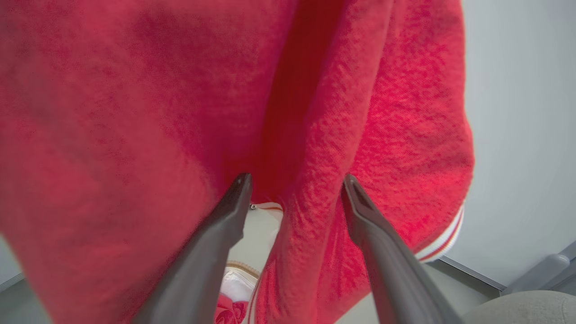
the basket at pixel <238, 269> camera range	42.2 cm.
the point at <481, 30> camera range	37.5 cm.
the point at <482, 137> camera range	44.2 cm.
